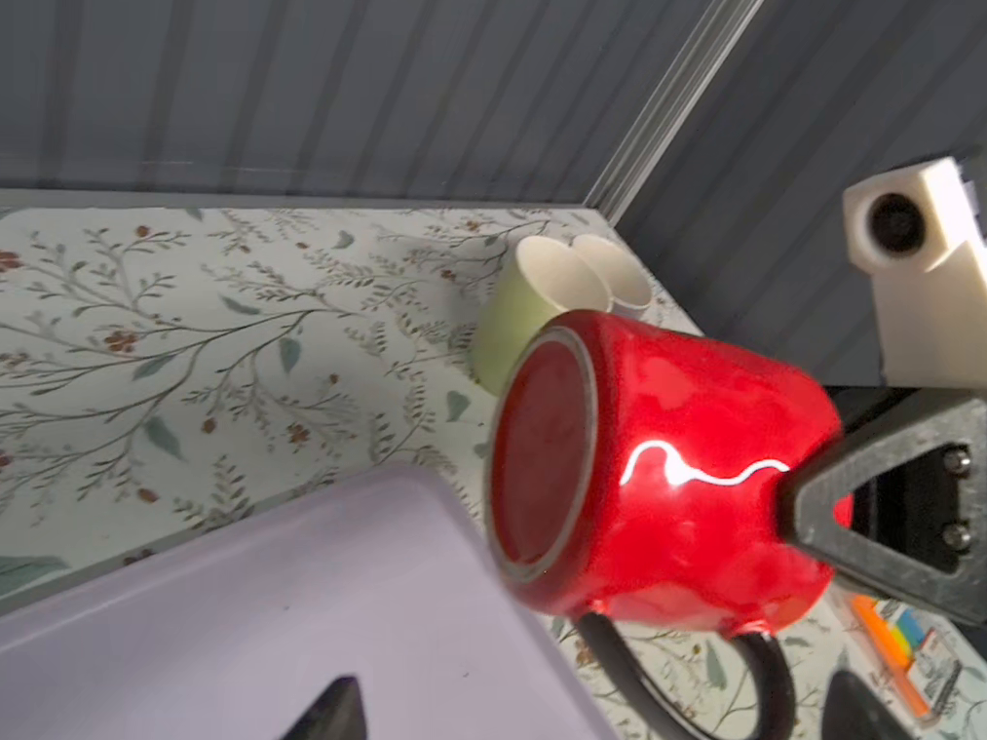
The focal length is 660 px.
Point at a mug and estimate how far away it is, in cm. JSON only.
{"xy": [653, 430], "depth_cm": 16.6}
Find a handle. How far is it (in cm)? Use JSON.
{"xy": [777, 670], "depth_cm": 19.5}
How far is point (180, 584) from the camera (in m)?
0.306
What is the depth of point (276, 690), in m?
0.300
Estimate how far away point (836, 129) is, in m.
0.708
